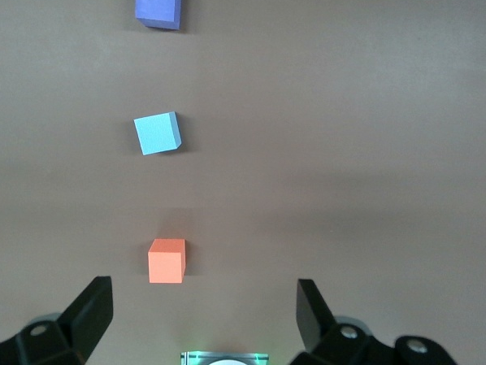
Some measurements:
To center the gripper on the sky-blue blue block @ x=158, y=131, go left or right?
left
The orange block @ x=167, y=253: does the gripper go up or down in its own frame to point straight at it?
down
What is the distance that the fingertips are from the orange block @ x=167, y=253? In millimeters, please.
432 millimeters
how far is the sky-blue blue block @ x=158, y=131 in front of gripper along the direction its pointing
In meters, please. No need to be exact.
0.37 meters
